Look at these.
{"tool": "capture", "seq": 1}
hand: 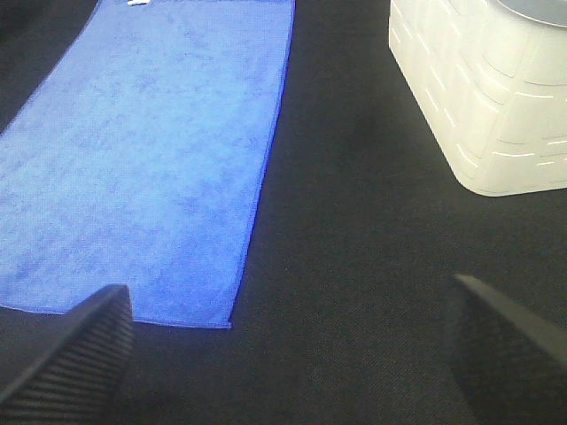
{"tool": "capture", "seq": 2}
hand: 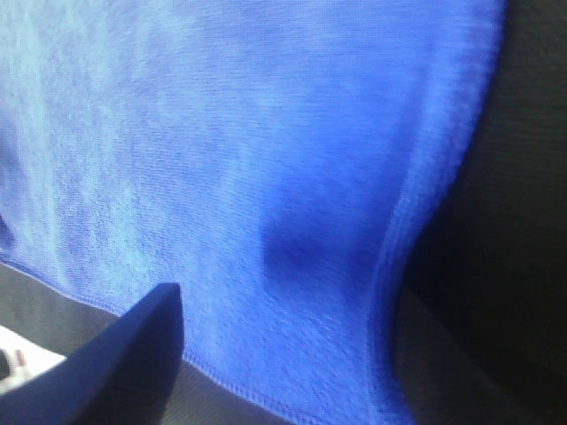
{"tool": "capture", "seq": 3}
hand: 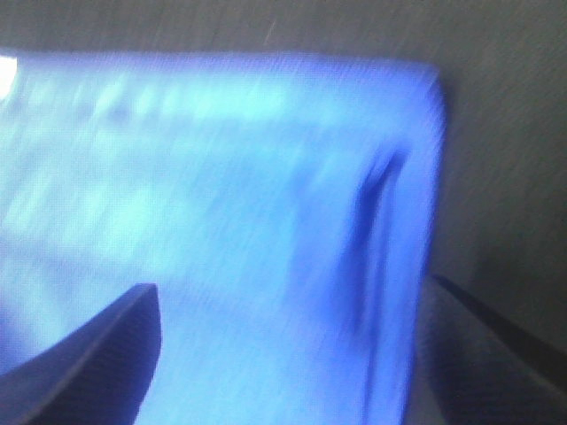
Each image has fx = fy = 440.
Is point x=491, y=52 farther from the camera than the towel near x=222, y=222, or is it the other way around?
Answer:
the towel near x=222, y=222
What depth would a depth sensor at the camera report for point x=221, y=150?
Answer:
approx. 18.8 cm
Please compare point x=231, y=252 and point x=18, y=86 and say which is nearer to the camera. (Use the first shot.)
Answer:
point x=231, y=252
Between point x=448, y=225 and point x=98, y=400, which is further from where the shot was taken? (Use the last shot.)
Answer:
point x=448, y=225
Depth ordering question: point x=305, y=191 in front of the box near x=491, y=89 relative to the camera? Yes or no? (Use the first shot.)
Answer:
no
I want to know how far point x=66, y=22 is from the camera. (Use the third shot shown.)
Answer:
approx. 23.8 cm
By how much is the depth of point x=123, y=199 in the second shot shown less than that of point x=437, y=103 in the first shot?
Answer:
27.8 cm
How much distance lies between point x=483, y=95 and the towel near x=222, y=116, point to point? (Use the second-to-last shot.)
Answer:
approx. 7.0 cm
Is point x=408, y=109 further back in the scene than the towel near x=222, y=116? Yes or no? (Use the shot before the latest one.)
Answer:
no
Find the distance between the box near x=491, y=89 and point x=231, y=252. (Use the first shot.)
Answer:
approx. 25.0 cm
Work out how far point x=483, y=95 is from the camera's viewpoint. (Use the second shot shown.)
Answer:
approx. 8.7 cm
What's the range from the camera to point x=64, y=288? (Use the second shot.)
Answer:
approx. 21.0 cm
